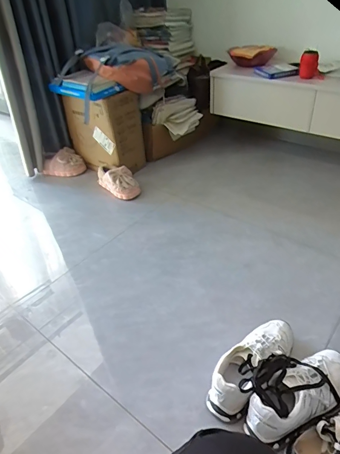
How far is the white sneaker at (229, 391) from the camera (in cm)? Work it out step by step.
Edges: (283, 320), (211, 414)
Real span parallel to the image plane ≈ 27.2 cm
Apparent span = √((283 - 211)² + (414 - 320)²) = 118 px
Focal length ≈ 340 px
Distance from the camera = focal length × real span / apparent span = 340 × 27.2 / 118 = 78.4 cm
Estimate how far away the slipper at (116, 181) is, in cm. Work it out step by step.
Edges: (98, 183), (138, 183)
Real span parallel to the image plane ≈ 17.6 cm
Apparent span = 138 - 98 = 40 px
Distance from the camera = focal length × real span / apparent span = 340 × 17.6 / 40 = 149.6 cm
